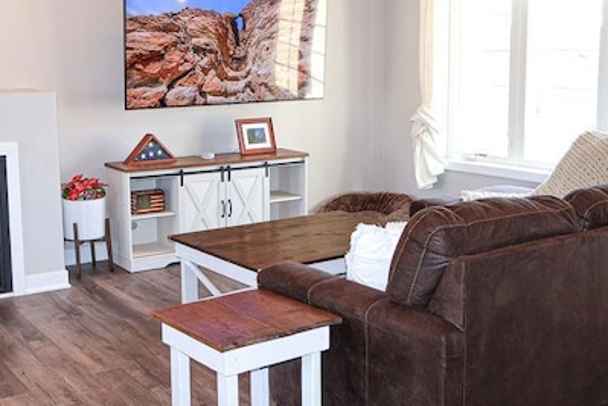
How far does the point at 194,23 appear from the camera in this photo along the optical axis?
18.8 feet

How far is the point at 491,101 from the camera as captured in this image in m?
6.42

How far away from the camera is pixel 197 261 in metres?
3.96

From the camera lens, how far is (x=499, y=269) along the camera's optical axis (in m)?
2.58

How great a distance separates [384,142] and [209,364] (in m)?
4.93

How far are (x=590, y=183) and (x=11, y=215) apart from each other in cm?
341

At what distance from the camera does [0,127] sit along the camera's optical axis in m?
5.04

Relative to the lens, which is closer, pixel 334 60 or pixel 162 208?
pixel 162 208

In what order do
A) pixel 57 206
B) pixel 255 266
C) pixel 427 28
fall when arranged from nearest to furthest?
pixel 255 266
pixel 57 206
pixel 427 28

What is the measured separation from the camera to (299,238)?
4.14m

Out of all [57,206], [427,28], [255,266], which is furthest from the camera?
[427,28]

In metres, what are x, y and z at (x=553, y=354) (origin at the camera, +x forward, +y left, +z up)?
(2.81, -0.81, -0.49)

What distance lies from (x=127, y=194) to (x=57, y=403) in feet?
7.18

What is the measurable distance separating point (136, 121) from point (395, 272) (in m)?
3.79

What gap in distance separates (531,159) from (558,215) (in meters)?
3.51

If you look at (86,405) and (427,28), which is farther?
(427,28)

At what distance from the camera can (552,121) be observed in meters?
5.98

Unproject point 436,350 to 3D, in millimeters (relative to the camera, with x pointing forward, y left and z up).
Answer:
(2522, -387, -429)

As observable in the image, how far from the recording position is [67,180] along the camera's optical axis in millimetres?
5838

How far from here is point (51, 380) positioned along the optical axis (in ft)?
12.8

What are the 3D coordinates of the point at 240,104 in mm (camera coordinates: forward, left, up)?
(6332, 477, 732)

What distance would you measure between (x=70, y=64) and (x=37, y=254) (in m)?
1.33

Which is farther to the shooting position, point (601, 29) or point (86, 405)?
point (601, 29)
